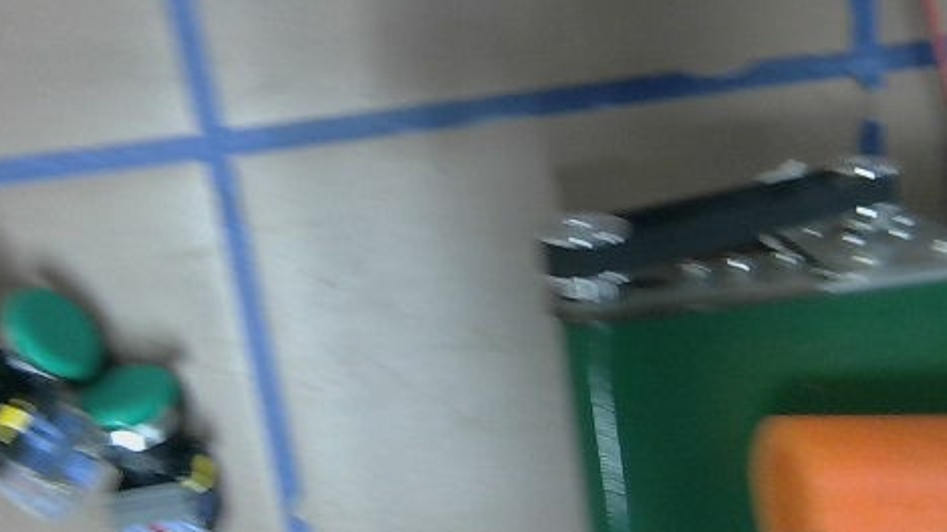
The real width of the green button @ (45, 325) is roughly 2.7 centimetres.
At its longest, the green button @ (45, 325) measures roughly 4.2 centimetres.
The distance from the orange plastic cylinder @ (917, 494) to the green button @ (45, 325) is 30.1 centimetres.
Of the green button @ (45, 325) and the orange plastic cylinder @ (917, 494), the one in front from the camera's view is the orange plastic cylinder.
